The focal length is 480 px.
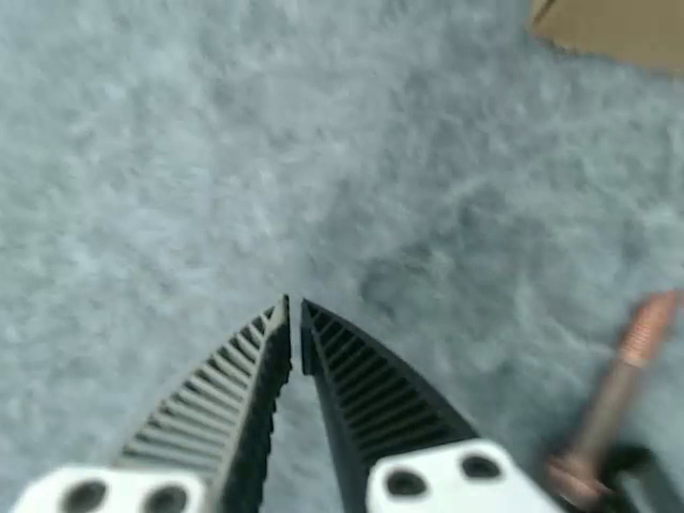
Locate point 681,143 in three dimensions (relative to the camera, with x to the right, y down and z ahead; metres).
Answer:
(0.113, -0.038, 0.160)

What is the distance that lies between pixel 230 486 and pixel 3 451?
0.399 ft

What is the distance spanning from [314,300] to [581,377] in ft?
0.287

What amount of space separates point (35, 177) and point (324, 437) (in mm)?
128

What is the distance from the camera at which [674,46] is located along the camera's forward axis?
0.145 meters

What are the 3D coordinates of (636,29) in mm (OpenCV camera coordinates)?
(88, -68, 143)

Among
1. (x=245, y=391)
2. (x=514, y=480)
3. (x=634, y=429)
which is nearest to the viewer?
(x=514, y=480)

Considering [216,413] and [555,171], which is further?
[555,171]

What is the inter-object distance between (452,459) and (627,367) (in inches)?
4.18

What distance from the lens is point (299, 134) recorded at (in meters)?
0.162

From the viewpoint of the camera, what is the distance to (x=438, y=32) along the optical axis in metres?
0.166

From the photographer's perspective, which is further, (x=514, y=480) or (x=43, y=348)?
(x=43, y=348)

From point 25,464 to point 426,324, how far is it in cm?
13.5

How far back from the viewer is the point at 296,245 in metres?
0.158

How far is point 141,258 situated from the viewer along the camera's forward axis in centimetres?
15.8

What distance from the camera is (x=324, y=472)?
0.149m

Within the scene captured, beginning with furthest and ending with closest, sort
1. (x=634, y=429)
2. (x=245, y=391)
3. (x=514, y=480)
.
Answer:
(x=634, y=429) → (x=245, y=391) → (x=514, y=480)

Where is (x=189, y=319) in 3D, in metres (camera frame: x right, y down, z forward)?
(-0.049, 0.020, 0.155)

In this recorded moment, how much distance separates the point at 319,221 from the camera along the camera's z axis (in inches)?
6.23

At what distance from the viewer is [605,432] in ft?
0.491

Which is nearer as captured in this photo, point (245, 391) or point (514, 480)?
point (514, 480)

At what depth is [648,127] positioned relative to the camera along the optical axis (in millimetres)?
161

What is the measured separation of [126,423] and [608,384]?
0.152 metres
